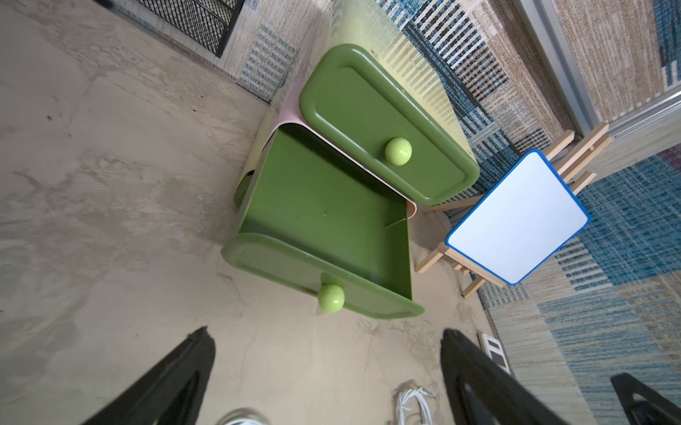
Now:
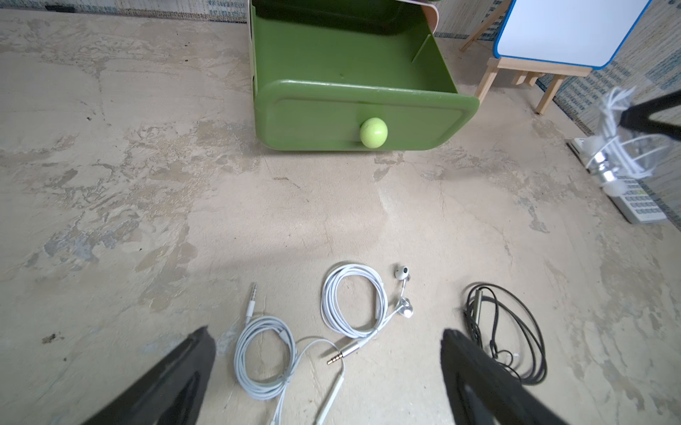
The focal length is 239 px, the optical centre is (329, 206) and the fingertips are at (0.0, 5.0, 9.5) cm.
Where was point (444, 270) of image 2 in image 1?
out of view
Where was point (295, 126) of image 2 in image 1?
[261, 263]
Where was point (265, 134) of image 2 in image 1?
[228, 255]
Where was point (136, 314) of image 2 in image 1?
out of view
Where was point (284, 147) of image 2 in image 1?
[243, 265]
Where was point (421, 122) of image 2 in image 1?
[374, 303]
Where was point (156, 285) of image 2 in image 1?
out of view
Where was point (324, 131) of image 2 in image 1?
[286, 274]
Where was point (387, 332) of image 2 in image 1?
out of view
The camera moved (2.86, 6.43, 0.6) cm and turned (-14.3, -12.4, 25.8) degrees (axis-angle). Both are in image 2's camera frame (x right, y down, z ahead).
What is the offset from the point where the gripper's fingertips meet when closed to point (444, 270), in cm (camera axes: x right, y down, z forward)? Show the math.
Match in image 1: out of view, so can't triangulate
Depth by eye ≈ 27.1 cm
Right of the camera ≈ 13.2 cm
Down from the camera ≈ 6.8 cm
Offset = (right, down, depth) - fingertips = (13.2, 6.8, 27.1) - (0.0, 5.0, 9.5) = (13.2, 1.8, 17.6) cm
Between the fingers? no
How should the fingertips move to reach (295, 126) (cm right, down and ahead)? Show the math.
Match in image 1: (261, 263)
Lens distortion: small, but non-square pixels can throw off triangulation
Depth by eye ≈ 19.3 cm
Right of the camera ≈ -2.7 cm
Down from the camera ≈ -6.1 cm
Offset = (right, down, depth) - fingertips = (-2.7, -6.1, 19.3) - (0.0, 5.0, 9.5) = (-2.7, -11.1, 9.8) cm
Between the fingers? no
